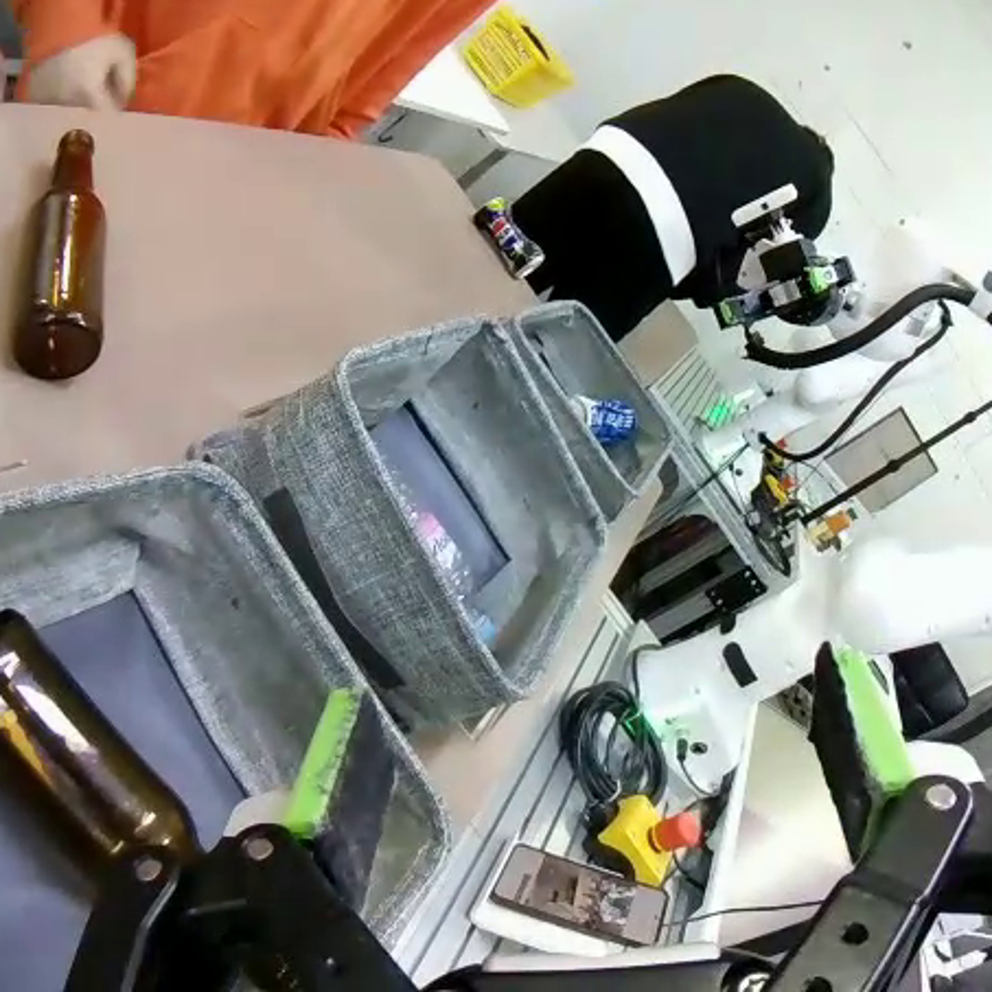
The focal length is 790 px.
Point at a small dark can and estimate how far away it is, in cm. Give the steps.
Position in the image: (496, 237)
Opposite edges: (484, 204), (533, 272)
Apparent size = √((533 - 484)² + (272 - 204)²) = 84 px
True size ≈ 12.1 cm
Depth = focal length × true size / apparent size = 790 × 12.1 / 84 = 113.8 cm
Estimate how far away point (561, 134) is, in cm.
255.3
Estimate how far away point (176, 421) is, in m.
0.446
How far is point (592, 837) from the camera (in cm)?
78.4
